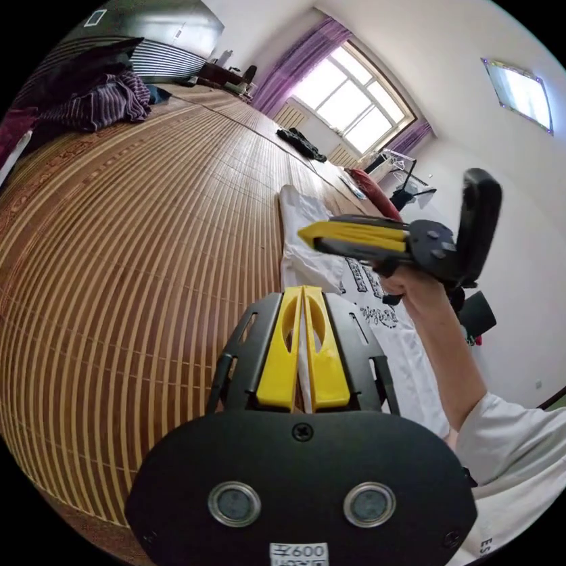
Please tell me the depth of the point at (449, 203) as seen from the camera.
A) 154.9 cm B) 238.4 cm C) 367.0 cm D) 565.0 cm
C

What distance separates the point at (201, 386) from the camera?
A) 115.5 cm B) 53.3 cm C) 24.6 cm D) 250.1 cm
C

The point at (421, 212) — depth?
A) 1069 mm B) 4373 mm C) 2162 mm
B

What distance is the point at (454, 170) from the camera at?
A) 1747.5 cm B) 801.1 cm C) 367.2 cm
C

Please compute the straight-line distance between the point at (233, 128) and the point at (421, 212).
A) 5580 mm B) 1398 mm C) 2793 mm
A

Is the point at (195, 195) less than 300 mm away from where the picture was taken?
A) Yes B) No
B

